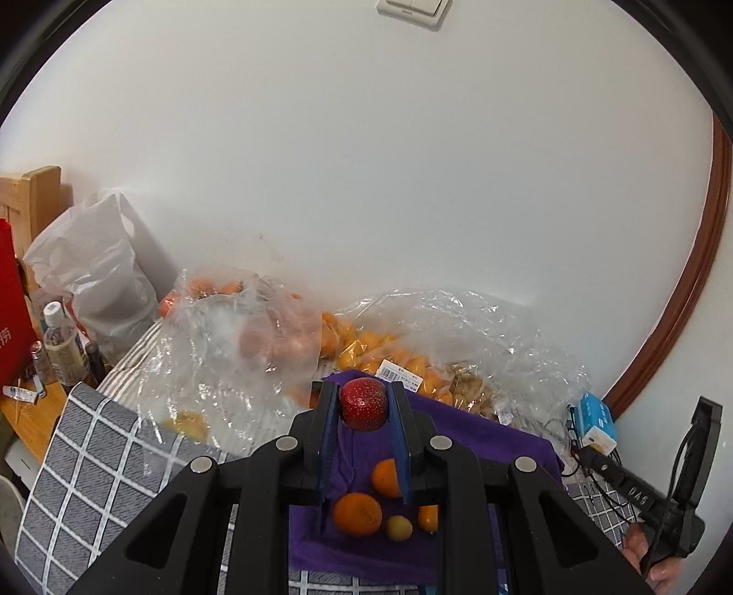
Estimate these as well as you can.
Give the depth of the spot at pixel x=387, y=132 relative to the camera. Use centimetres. 30.3
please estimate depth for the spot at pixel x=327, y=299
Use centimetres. 42.1
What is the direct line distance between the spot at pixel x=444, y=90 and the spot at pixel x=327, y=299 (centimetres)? 34.7
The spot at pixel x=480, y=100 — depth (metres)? 0.265
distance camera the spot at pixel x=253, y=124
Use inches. 11.7
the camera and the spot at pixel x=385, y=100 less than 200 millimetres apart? No.
